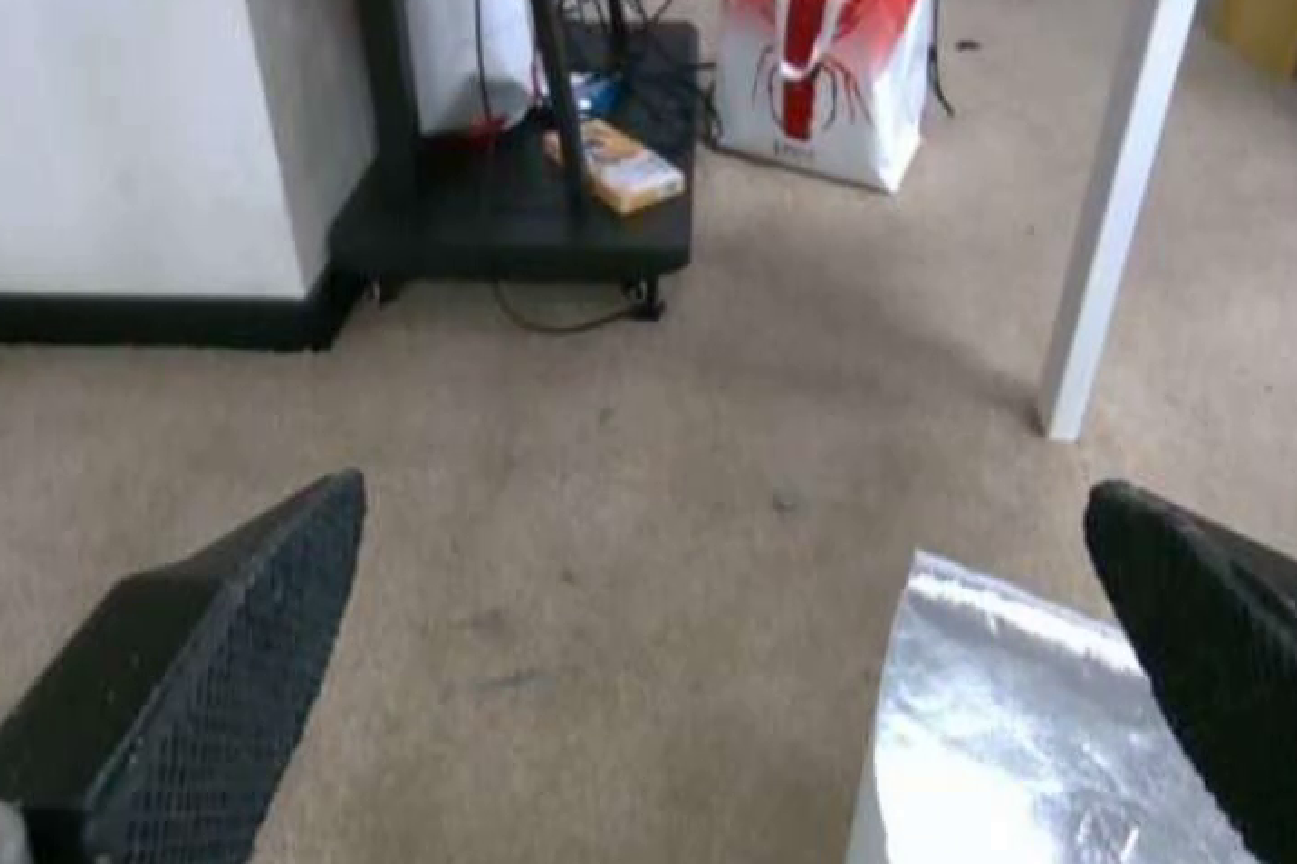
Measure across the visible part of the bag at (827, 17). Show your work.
Actual span ≈ 28.1 cm
Opposite edges: (723, 8), (931, 26)
Span in the image = sqrt((931 - 723)^2 + (26 - 8)^2) = 209 px
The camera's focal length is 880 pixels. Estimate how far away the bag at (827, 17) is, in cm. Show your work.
Distance = focal length * actual span / span in the image = 880 * 28.1 / 209 = 118.3 cm
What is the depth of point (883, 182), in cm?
123.3
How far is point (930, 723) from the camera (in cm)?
28.7
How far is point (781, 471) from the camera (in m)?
0.84
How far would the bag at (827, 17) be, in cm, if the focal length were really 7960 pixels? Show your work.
Distance = focal length * actual span / span in the image = 7960 * 28.1 / 209 = 1070.2 cm
